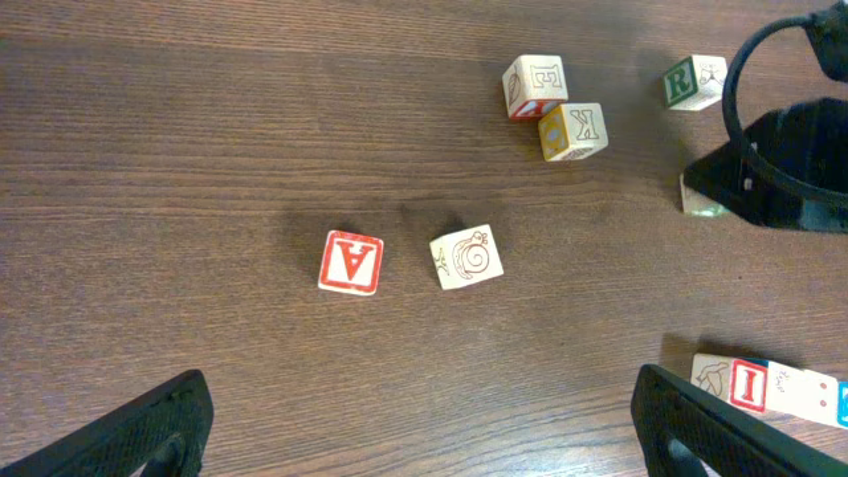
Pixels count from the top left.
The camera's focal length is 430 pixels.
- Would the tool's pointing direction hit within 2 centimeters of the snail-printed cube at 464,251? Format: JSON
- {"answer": false}
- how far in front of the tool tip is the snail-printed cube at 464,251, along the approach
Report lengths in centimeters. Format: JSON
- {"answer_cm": 14.6}
